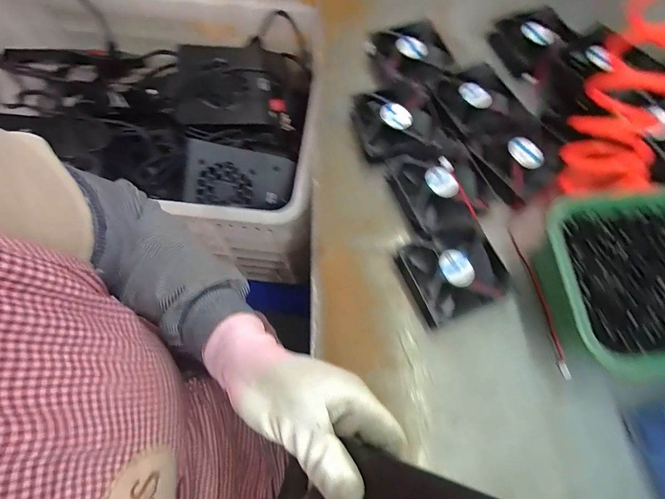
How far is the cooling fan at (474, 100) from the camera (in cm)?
45.0
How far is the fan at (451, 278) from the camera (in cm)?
37.3
